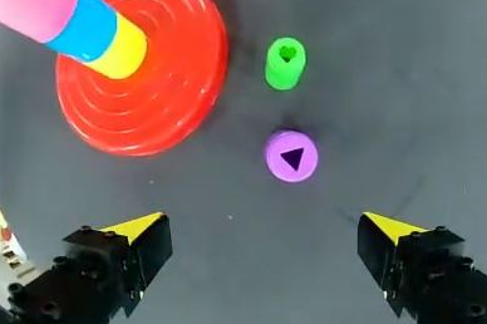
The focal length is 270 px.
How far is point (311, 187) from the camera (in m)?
0.213
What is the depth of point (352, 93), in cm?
21.7
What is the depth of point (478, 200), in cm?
21.6
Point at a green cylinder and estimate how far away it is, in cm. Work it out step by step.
Position in the image: (285, 63)
Edges: (266, 64), (305, 64)
Size in the image = 305 - 266 = 39 px
Actual size ~ 2.5 cm
Distance = focal length * actual size / size in the image = 270 * 2.5 / 39 = 17.3 cm
